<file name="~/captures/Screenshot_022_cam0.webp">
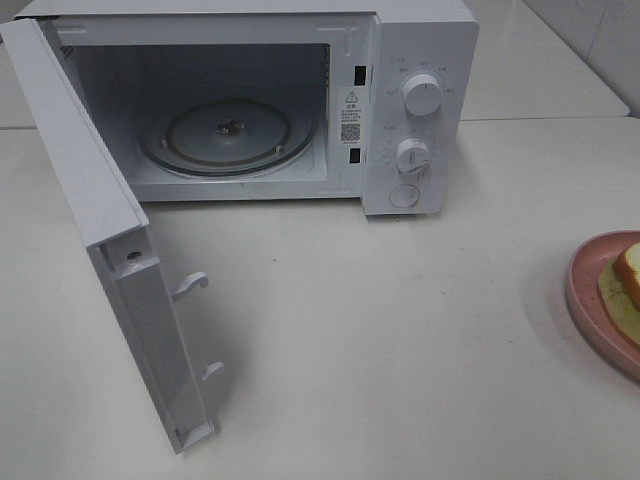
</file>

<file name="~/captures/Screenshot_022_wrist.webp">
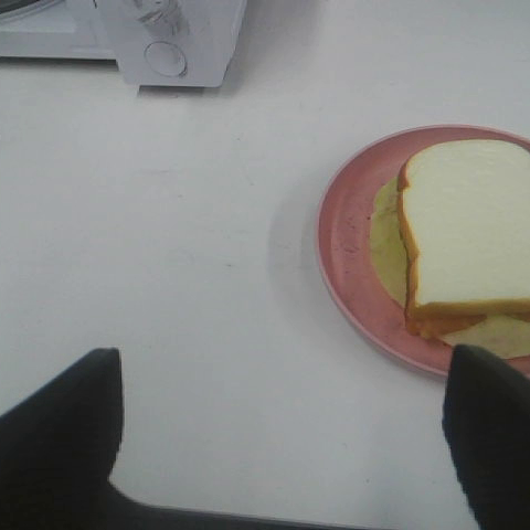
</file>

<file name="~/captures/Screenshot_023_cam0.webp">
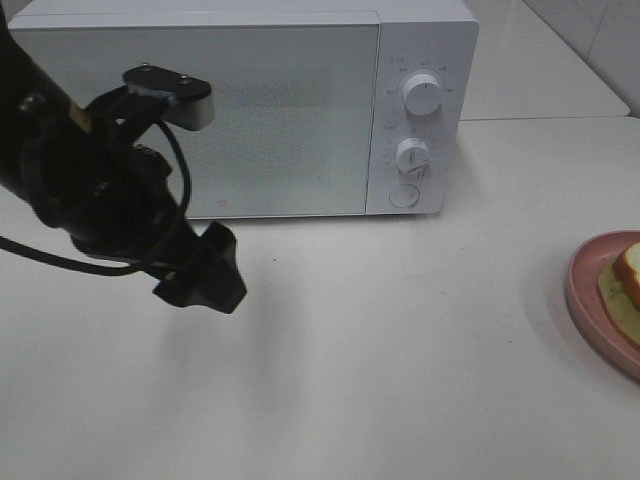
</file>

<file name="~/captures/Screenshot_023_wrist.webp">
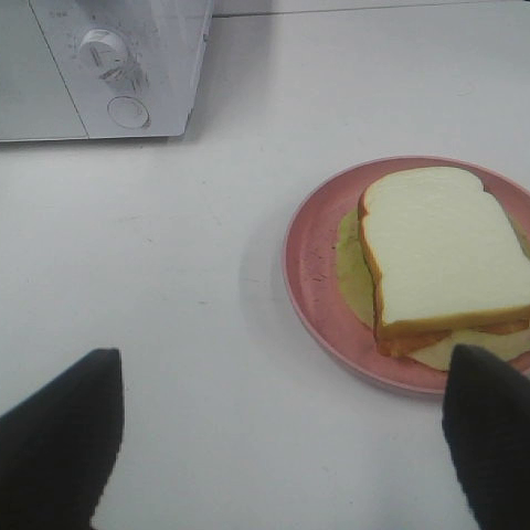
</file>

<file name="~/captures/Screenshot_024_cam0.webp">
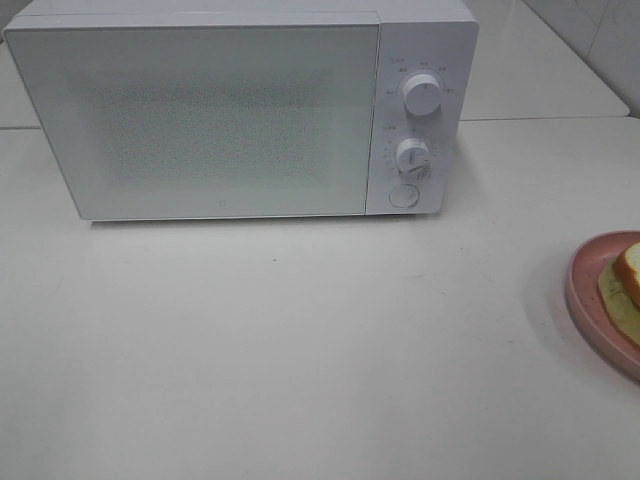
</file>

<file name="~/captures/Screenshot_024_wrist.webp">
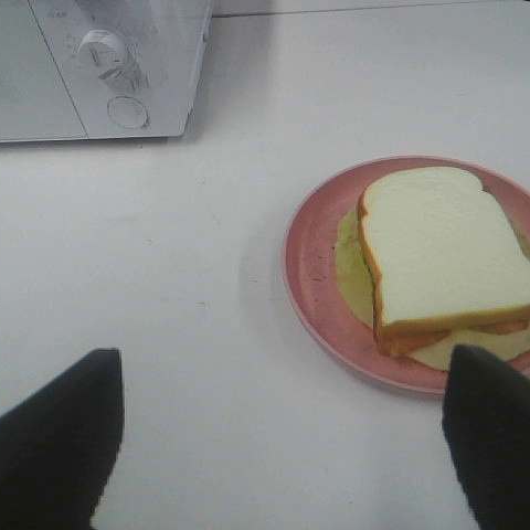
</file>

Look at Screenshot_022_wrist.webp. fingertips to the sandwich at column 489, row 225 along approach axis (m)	0.228
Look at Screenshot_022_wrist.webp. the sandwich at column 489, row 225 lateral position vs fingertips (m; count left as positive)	-0.135
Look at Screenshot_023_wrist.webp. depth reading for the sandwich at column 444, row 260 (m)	0.363
